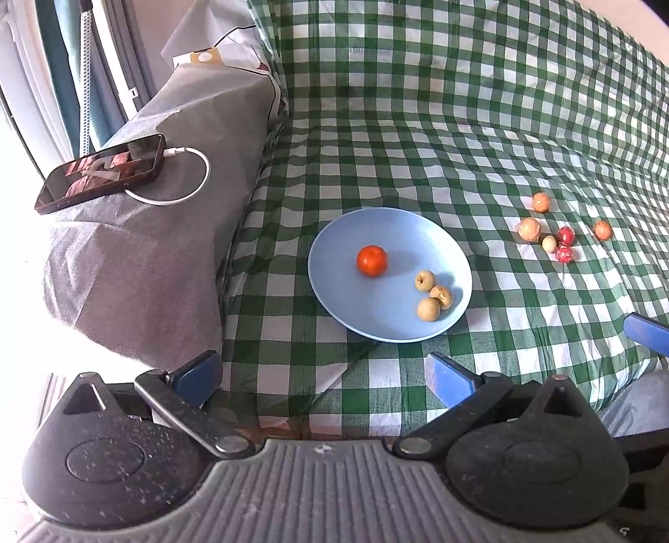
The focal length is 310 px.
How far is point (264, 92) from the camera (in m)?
0.449
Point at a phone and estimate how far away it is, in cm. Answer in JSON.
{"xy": [128, 164], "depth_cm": 24.9}
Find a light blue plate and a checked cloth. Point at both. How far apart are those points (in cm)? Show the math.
Light blue plate: pixel (377, 308), depth ≈ 34.9 cm
Checked cloth: pixel (447, 112), depth ≈ 60.7 cm
Gap across the image ≈ 47.5 cm
Depth gap = 60.7 - 34.9 = 25.8 cm
Total distance = √(gap across the image² + depth gap²) = √(47.5² + 25.8²) = 54.1 cm
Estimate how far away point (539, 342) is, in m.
0.318
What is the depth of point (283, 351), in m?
0.319
